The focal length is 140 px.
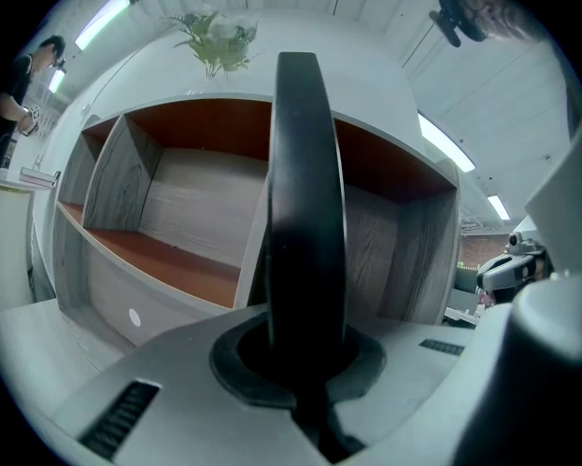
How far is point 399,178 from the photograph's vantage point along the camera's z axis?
0.182m

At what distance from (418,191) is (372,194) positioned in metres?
0.089

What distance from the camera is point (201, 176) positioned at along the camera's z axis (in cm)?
24.2

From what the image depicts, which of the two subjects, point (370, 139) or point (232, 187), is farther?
point (232, 187)

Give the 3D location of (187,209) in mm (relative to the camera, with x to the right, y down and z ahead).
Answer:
(-201, -45, 238)

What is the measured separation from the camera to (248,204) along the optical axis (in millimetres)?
245

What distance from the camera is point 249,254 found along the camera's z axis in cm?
11.1

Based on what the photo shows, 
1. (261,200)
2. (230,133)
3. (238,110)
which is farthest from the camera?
(230,133)

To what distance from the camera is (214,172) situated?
0.243m

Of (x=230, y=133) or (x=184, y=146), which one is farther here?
(x=184, y=146)

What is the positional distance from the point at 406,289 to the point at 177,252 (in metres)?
0.406

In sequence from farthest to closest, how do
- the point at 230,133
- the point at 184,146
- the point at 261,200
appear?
the point at 184,146
the point at 230,133
the point at 261,200

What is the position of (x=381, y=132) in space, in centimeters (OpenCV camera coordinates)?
(10.1, -11.4, 12.2)

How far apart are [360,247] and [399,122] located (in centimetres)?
36.6

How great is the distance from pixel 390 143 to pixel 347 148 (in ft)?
0.182

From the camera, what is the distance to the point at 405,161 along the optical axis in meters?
0.141

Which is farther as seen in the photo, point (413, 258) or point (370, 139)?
point (413, 258)

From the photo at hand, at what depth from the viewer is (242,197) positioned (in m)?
0.245

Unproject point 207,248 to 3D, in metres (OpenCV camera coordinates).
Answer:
(-0.153, 0.029, 0.238)

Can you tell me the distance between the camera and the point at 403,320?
0.591 ft

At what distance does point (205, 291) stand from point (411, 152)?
277 millimetres

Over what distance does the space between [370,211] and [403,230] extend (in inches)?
3.14

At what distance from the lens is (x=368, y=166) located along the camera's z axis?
18.4 centimetres
